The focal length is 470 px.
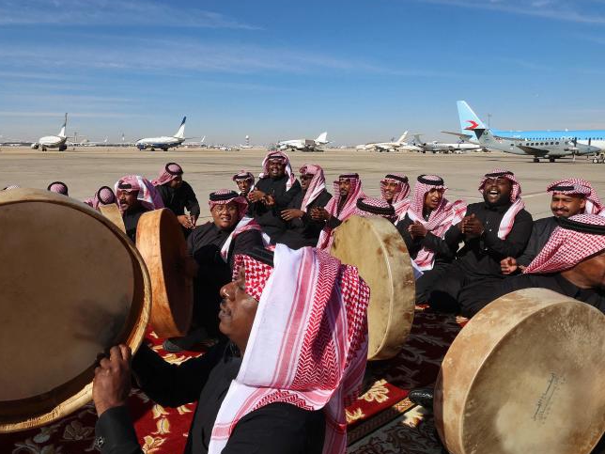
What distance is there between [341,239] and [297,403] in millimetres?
2605

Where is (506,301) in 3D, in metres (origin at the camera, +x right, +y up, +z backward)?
(0.87, -0.32, -2.13)

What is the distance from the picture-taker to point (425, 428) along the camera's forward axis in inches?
129

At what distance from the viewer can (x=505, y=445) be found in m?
2.19

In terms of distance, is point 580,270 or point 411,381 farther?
point 411,381

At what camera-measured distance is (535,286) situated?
3.09m

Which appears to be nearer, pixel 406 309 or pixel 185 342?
pixel 406 309

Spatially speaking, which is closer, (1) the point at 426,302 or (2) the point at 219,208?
(2) the point at 219,208

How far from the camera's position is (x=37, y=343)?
1.49 m

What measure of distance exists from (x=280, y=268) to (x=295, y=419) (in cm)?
41

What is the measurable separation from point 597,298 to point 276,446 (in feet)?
7.31

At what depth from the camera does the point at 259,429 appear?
48.4 inches

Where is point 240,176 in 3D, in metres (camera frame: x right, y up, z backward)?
(-0.96, 0.77, -7.01)

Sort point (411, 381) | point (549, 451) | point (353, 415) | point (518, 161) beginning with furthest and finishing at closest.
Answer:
point (518, 161) → point (411, 381) → point (353, 415) → point (549, 451)

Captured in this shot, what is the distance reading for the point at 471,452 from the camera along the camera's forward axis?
6.82 feet

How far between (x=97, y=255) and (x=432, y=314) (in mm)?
4721

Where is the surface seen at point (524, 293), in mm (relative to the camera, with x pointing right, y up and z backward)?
(958, -293, -2176)

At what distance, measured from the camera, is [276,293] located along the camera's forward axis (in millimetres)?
1305

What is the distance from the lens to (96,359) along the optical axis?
1580 mm

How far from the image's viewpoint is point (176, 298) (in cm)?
305

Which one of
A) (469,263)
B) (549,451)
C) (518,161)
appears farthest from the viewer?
(518,161)

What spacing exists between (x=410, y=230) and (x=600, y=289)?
286cm

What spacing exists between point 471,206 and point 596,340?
3693 mm
